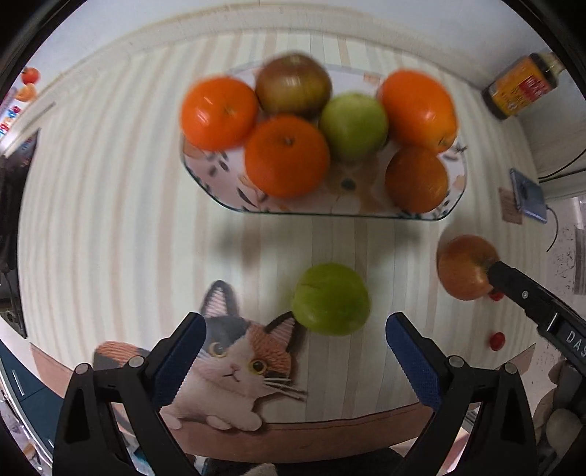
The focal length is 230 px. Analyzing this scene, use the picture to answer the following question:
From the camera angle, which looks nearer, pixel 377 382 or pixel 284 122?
pixel 284 122

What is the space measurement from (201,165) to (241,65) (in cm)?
14.8

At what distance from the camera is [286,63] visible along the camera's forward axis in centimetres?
12.7

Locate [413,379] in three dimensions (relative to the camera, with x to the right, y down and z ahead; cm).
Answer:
(4.9, 5.3, 7.1)

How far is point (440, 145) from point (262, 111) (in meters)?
0.149

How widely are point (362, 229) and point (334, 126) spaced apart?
0.092 m

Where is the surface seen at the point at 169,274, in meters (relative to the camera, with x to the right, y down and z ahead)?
(-0.113, 0.023, 0.178)

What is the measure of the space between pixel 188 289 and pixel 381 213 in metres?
0.175

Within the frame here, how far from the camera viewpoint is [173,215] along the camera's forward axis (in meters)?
0.180

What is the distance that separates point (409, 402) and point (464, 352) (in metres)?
0.094

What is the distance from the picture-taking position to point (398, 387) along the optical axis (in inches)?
7.52

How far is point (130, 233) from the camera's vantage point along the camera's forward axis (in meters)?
0.176

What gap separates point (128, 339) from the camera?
0.562ft

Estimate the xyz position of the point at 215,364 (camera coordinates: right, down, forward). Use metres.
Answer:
(-0.073, 0.107, 0.178)

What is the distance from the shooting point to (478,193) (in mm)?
208

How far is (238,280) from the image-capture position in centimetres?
18.3

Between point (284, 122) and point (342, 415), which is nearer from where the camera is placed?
point (284, 122)

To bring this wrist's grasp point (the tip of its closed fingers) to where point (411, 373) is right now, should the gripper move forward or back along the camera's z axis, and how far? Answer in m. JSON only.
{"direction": "back", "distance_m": 0.056}

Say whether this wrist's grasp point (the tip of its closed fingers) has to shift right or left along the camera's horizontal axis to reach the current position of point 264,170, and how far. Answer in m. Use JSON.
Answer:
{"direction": "left", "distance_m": 0.020}

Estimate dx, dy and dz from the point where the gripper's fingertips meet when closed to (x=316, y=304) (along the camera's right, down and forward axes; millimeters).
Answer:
(14, 1, 11)

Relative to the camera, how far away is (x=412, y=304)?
0.639 feet

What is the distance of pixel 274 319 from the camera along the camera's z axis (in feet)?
0.604

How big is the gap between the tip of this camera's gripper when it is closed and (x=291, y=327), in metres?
0.064

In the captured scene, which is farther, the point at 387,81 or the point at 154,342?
the point at 154,342

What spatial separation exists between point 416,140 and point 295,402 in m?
0.259
